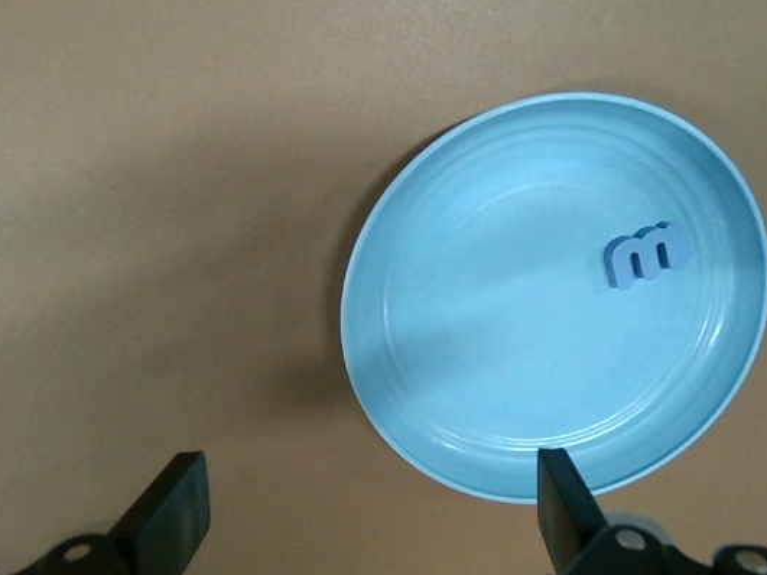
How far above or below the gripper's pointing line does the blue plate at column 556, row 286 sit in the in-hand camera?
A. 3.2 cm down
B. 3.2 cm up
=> B. 3.2 cm up
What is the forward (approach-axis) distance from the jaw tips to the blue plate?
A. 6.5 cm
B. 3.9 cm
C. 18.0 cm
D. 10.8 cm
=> D. 10.8 cm
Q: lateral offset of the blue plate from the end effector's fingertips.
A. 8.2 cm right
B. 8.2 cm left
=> A. 8.2 cm right
